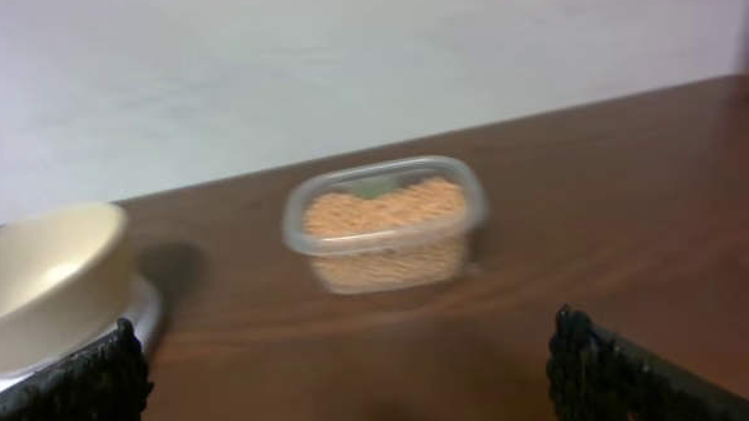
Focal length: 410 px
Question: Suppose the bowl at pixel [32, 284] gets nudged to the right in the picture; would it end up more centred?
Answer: Yes.

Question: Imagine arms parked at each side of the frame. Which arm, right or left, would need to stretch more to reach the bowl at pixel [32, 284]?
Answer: Right.

